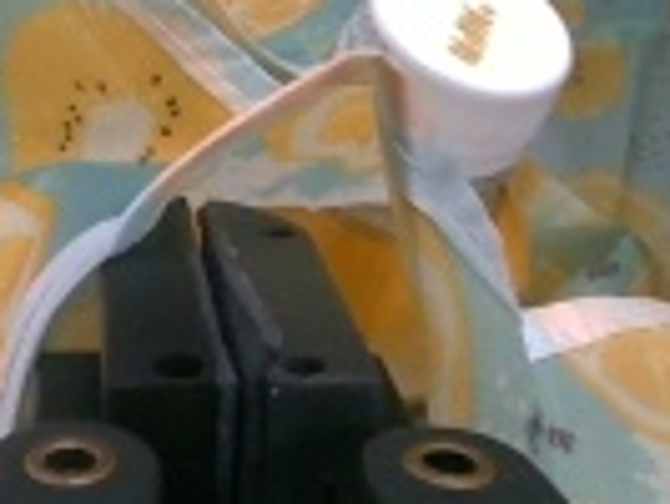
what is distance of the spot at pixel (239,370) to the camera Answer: 92 mm.
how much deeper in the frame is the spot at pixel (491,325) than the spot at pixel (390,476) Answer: 61 mm.
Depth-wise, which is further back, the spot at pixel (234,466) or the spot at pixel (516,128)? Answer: The spot at pixel (516,128).
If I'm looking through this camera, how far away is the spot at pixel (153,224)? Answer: 127 mm.
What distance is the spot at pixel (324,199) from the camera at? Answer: 139 mm.
